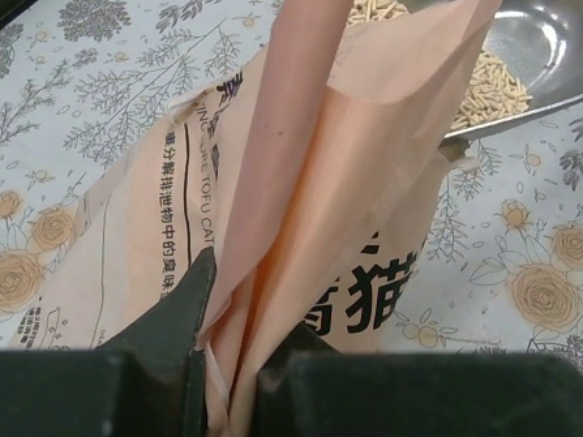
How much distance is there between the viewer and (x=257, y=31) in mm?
407

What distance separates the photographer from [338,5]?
6.6 centimetres

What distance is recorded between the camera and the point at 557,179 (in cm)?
36.4

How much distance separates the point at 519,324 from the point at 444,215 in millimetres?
78

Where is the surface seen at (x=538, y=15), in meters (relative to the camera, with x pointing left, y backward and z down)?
(-0.102, -0.222, -0.085)

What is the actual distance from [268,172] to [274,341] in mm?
28

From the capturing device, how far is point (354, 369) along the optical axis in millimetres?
37

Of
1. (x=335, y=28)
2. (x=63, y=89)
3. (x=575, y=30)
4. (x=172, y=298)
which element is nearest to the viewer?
(x=335, y=28)

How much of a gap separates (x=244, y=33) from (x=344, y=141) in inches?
14.23

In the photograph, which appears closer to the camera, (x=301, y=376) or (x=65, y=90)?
(x=301, y=376)

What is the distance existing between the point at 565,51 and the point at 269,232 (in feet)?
0.64

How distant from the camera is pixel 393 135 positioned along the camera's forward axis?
0.08 meters

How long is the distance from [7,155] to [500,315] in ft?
1.12

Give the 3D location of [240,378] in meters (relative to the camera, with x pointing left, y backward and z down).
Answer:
(0.008, -0.080, 0.025)

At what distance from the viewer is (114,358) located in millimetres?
38

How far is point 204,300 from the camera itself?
10.2cm

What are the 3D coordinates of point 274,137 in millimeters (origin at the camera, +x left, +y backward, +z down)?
(2, -71, -11)

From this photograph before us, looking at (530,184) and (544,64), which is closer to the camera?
(544,64)

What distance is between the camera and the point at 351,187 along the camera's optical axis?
77 mm

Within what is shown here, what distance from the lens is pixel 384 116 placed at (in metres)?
0.08

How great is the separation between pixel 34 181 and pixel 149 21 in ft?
0.54

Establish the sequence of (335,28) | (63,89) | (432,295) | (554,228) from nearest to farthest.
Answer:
(335,28) < (432,295) < (554,228) < (63,89)

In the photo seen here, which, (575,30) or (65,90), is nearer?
(575,30)
